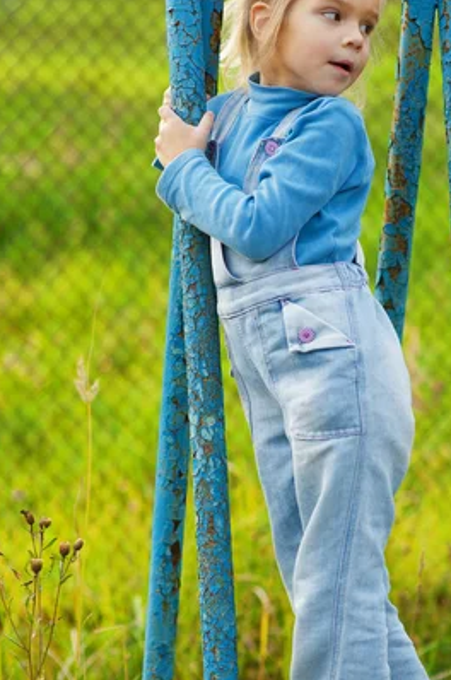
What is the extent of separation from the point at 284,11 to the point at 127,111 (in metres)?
12.4

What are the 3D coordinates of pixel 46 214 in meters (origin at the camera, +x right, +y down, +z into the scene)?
(-0.80, -0.56, 12.39)

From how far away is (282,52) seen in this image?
12.3 feet

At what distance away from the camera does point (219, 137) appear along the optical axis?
3.87 metres

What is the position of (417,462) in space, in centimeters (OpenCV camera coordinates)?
(55, 35, 789)

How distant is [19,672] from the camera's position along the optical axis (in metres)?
5.70

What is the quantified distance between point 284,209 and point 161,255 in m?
7.98

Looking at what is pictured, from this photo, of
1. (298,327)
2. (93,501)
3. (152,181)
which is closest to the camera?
(298,327)

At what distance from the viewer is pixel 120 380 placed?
30.0ft

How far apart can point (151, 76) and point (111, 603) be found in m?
11.3

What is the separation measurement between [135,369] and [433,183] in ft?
14.8

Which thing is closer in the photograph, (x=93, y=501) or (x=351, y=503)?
(x=351, y=503)

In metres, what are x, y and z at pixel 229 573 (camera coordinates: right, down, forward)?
(0.01, 0.33, 3.90)

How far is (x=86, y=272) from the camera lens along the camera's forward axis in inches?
437

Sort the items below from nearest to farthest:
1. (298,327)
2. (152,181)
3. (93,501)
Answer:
(298,327)
(93,501)
(152,181)

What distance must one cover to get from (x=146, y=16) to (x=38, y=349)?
1004 centimetres

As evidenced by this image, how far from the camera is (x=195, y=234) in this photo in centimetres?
382

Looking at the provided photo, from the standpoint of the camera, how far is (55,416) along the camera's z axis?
879 centimetres

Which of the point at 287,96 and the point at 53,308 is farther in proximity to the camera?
the point at 53,308

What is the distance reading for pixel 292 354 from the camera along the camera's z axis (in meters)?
3.66

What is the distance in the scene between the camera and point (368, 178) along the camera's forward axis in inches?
150

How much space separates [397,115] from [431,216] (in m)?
8.72

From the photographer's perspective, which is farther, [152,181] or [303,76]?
[152,181]
